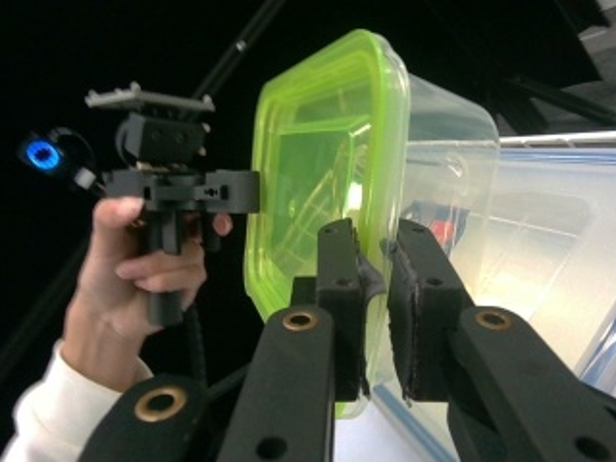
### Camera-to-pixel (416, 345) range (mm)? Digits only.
77

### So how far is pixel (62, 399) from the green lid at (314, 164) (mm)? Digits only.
287

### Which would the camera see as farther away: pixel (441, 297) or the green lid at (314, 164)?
green lid at (314, 164)

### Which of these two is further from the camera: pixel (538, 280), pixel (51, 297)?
pixel (51, 297)

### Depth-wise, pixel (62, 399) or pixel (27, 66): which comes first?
pixel (62, 399)

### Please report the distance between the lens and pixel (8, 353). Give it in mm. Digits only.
1055

